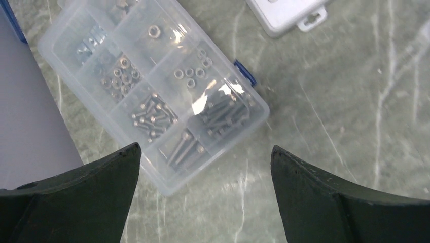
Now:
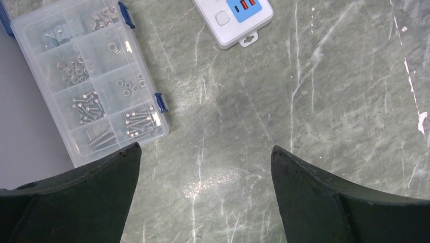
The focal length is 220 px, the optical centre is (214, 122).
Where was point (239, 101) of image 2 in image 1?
[297, 110]
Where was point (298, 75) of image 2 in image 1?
[391, 68]
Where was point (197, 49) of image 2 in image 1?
[235, 41]
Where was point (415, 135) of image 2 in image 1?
out of view
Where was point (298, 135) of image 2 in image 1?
[389, 157]
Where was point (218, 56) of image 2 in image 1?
[265, 48]
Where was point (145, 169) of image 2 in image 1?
[174, 198]
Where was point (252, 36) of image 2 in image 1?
[317, 14]
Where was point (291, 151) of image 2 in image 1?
[377, 178]
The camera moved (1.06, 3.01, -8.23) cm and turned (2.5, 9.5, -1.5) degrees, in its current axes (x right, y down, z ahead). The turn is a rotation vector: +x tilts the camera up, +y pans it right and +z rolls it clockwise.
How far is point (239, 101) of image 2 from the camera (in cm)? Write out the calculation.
In image 1: (297, 110)
Lens distortion: small
Corrected for the turn = (297, 110) rotated by (-2.5, -9.5, 1.5) degrees = (258, 122)
Disparity in y = 122 − 101 = 21 px
Pixels from centre = 122 − 122 = 0 px
Depth = (focal length × move down − pixels from centre × move ahead) ÷ disparity = (220 × 3.01 − 0 × (-8.23)) ÷ 21 = (662.2 − 0) ÷ 21 = 662.2 ÷ 21 = 31.5 cm
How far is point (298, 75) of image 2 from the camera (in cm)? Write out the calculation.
In image 1: (391, 68)
Lens distortion: small
Corrected for the turn = (391, 68) rotated by (-2.5, -9.5, 1.5) degrees = (337, 87)
Disparity in x = 337 − 298 = 39 px
Pixels from centre = 337 − 214 = 123 px
Depth = (focal length × move right − pixels from centre × move ahead) ÷ disparity = (220 × 1.06 − 123 × (-8.23)) ÷ 39 = (233.2 − (-1012.29)) ÷ 39 = 1245.49 ÷ 39 = 31.9 cm
